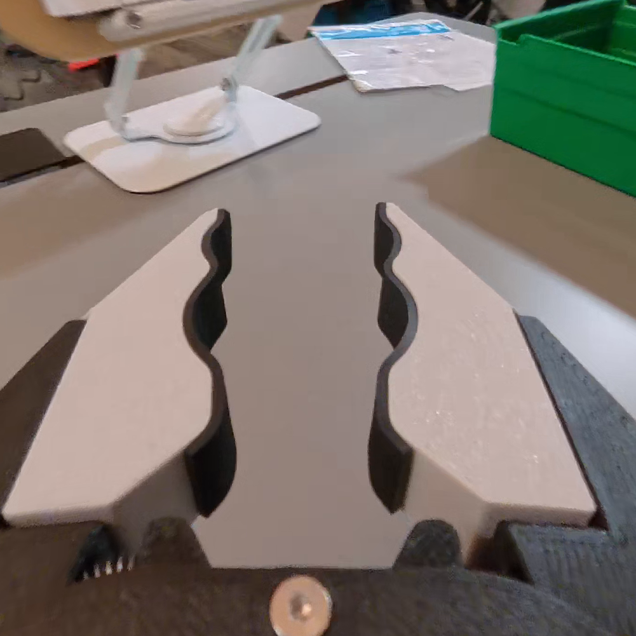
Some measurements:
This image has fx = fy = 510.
| the spot at pixel (53,372) depth estimate | 83 millimetres. |
| measured distance the spot at pixel (295,209) to the spot at pixel (53,372) | 341 millimetres. |
| farther from camera (the spot at pixel (23,147) vs the spot at pixel (295,209)) | The spot at pixel (23,147). |
| the spot at pixel (170,598) z-depth | 54 millimetres. |
| est. distance the spot at pixel (603,11) to the spot at pixel (419,446) | 624 millimetres. |
| the spot at pixel (603,11) range from camera | 510 millimetres. |
| distance between the spot at pixel (23,147) and the spot at pixel (170,598) | 552 millimetres. |
| the spot at pixel (419,446) depth | 73 millimetres. |
